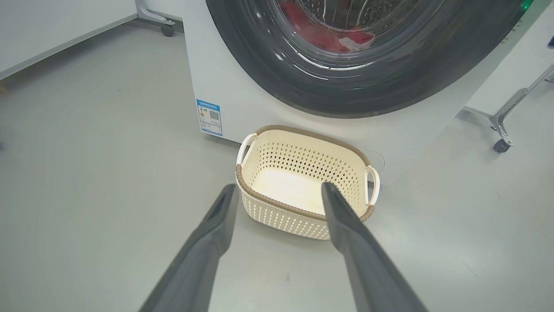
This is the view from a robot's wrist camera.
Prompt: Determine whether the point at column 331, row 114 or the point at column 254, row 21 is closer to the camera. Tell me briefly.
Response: Going with the point at column 254, row 21.

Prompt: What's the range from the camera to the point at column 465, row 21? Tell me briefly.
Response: About 28.2 centimeters.

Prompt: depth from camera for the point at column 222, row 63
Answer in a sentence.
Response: The point at column 222, row 63 sits about 44.7 centimeters away.

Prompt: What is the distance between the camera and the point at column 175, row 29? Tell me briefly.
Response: Depth: 105.1 centimeters.

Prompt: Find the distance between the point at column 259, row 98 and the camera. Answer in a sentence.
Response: The depth is 48.5 centimeters.

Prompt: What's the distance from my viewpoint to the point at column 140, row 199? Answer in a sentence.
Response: That's 48.4 centimeters.

